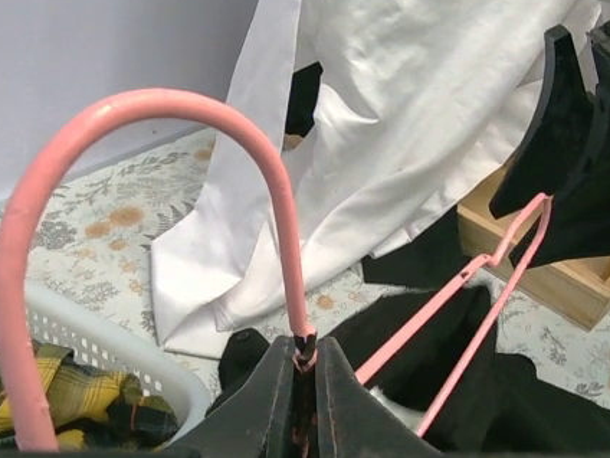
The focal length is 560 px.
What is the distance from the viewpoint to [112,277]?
2.005ft

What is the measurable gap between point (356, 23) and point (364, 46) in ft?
0.075

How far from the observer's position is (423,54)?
0.607 m

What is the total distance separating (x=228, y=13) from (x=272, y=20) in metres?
0.384

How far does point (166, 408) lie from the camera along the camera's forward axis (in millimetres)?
379

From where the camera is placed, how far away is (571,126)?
1.130 feet

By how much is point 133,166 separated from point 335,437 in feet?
2.508

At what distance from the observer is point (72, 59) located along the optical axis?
2.382ft

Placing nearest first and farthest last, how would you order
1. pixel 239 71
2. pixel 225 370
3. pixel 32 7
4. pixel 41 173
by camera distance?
pixel 41 173, pixel 225 370, pixel 239 71, pixel 32 7

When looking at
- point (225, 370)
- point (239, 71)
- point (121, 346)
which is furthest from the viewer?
point (239, 71)

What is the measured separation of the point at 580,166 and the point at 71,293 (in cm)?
49.8

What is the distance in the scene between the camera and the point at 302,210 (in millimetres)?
619

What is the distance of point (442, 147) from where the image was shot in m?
0.618

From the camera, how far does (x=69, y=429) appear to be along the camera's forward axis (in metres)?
0.365

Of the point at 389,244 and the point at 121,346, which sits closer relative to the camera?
the point at 121,346

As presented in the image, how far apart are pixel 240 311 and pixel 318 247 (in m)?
0.114

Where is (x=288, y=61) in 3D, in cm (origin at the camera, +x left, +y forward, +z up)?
(1.5, 51.8, 15.1)

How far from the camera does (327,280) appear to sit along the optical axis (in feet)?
2.021

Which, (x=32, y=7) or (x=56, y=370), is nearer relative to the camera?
(x=56, y=370)

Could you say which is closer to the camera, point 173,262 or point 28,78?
point 173,262

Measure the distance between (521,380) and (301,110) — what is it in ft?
1.189

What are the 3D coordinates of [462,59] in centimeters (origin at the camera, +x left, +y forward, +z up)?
(-17.3, 62.4, 18.5)

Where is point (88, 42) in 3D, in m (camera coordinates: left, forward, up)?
(0.275, 0.732, 0.235)
